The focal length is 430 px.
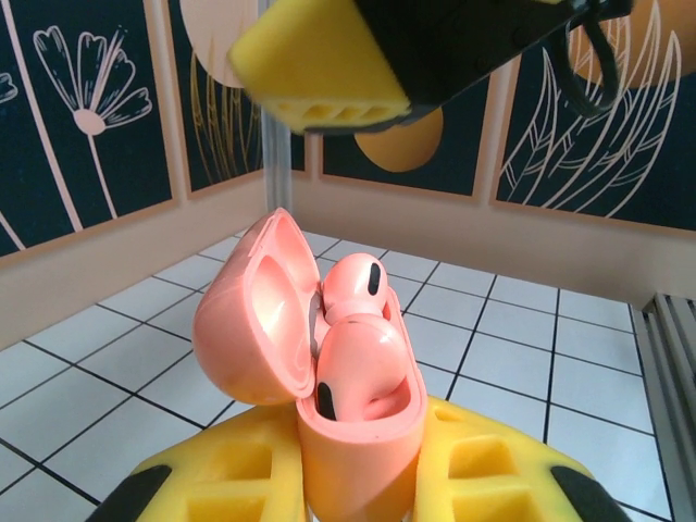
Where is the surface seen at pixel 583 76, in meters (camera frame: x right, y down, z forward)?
(0.350, -0.275, 0.628)

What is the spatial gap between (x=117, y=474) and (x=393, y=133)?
0.671m

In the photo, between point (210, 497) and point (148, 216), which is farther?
point (148, 216)

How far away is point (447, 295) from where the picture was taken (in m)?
0.670

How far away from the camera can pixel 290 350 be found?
0.221 ft

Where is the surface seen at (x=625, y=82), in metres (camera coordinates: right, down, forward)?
(0.407, -0.263, 0.618)

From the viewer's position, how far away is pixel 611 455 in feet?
1.326

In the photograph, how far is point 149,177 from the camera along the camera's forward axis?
655 millimetres

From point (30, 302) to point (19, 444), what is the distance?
0.204 m

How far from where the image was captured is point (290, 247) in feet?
0.317

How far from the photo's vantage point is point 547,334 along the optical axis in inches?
22.92

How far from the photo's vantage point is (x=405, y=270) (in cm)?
74.5

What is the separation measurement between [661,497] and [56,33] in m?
0.780

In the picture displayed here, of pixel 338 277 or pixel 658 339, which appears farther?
pixel 658 339

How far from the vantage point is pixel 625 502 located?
14.19 inches

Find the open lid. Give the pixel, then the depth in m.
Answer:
(256, 315), 0.061 m

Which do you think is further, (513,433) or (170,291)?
(170,291)

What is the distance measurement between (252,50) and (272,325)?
0.086m

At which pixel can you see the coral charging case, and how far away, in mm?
(359, 446), 61 mm
